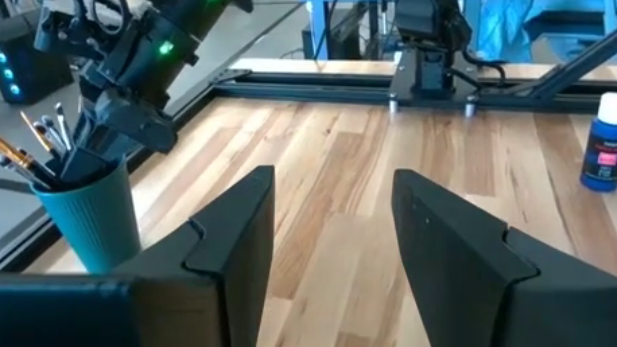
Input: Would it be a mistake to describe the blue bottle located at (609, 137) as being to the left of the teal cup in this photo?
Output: yes
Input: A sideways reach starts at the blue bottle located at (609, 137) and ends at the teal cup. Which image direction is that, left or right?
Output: left
